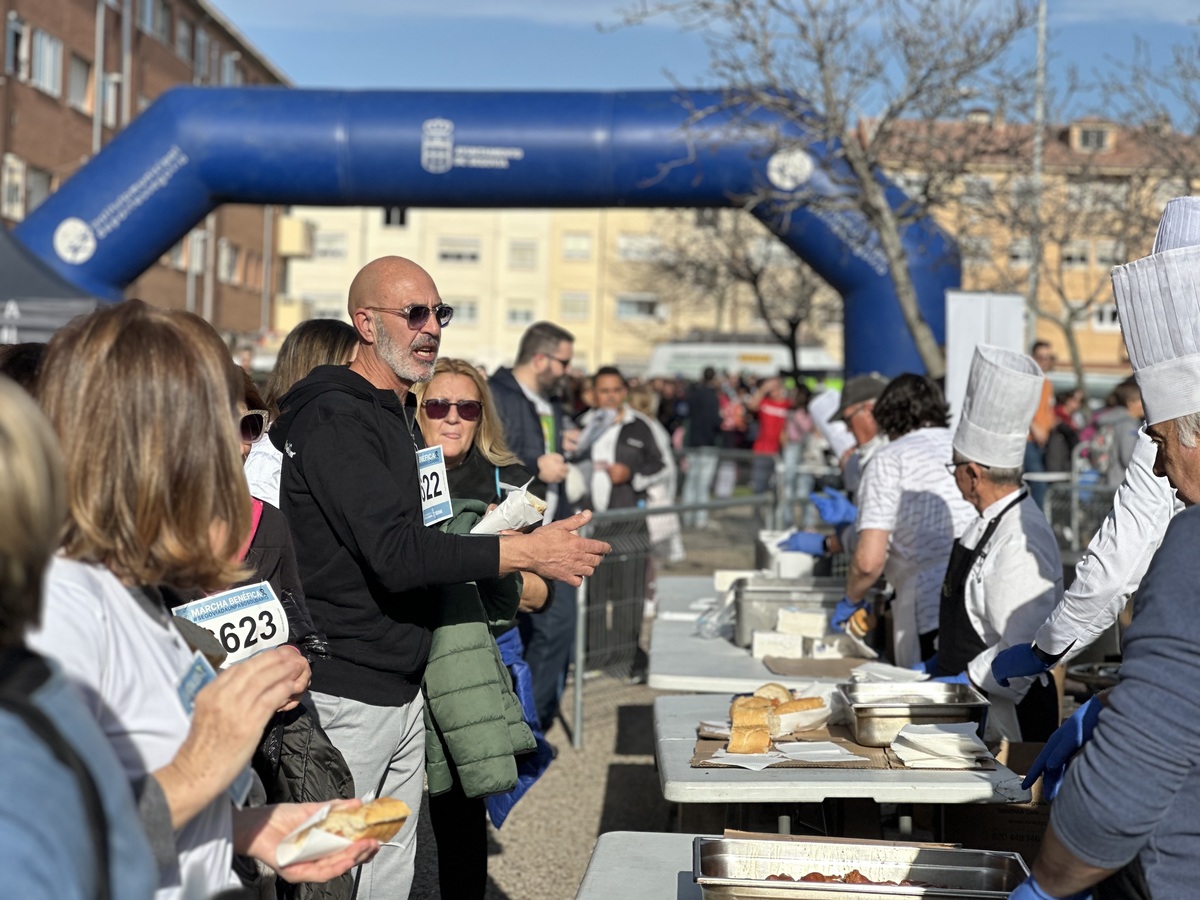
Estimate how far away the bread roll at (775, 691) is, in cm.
401.6
